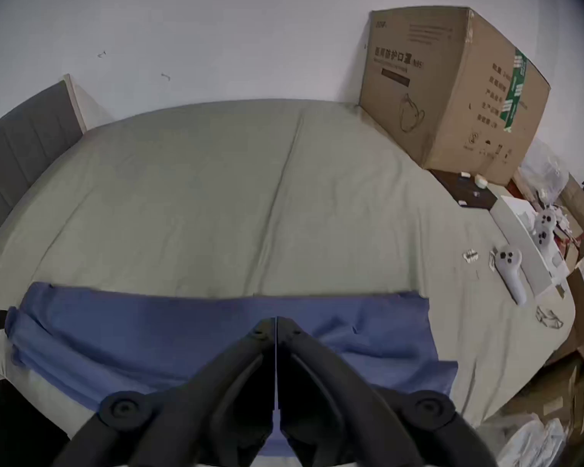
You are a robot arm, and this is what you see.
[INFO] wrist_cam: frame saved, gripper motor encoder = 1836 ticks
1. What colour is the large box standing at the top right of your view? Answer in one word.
Brown
2. From this vantage point, how far off is the spot at pixel [153, 335]?
0.215 m
3. When you look at this picture and think about how far things are from the camera, which would you say is nearer, the surface at [113, 96] or the surface at [325, 312]?
the surface at [325, 312]
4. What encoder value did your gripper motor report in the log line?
The gripper motor encoder read 1836 ticks.
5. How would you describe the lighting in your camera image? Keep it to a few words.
Dim and slightly dull, but clear enough
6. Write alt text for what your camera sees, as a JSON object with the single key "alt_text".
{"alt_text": "Wide-angle view over a black gripper of a pale sheet-covered bed with a piece of fabric spread near the front, a carton in the far corner and small items along the right side."}
